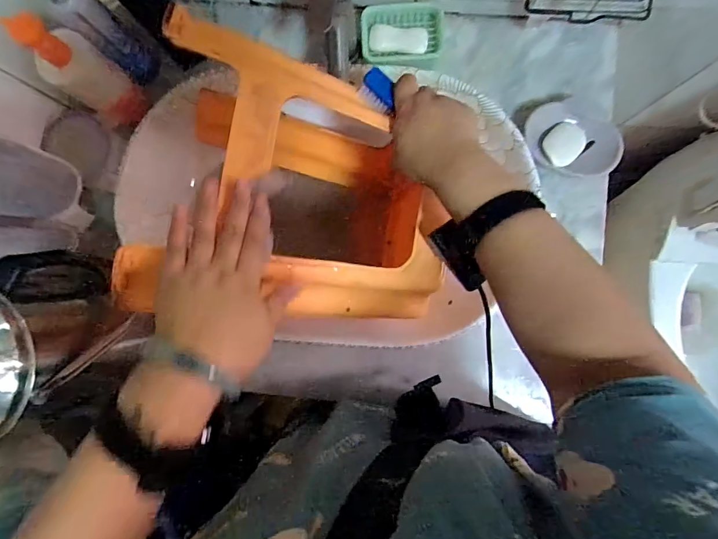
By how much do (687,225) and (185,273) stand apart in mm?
1000

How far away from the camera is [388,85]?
45.0cm

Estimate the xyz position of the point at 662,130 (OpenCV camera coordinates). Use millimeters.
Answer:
(660, -301, 933)

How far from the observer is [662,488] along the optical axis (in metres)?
0.21

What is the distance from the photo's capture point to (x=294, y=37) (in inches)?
26.82

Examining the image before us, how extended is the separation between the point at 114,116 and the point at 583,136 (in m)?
0.67

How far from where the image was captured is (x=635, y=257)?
40.56 inches

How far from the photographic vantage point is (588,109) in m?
0.61

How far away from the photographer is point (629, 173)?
3.631 feet

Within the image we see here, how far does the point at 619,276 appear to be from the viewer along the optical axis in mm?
1087

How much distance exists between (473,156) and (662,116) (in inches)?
29.12

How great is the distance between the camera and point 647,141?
38.20 inches

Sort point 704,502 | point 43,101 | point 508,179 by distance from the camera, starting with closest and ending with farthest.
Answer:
point 704,502
point 508,179
point 43,101

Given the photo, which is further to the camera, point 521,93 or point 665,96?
point 665,96

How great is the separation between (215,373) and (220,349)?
18 mm

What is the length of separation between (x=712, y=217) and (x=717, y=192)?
0.163ft

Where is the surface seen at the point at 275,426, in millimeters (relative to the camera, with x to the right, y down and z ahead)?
(-109, 203, 557)

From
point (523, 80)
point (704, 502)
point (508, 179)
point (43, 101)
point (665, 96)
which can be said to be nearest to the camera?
point (704, 502)

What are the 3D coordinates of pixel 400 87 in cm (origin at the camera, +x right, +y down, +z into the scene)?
(4.3, -18.8, 44.3)

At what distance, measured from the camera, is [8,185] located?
39.8cm

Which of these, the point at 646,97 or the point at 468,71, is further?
the point at 646,97

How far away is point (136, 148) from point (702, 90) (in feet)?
3.15
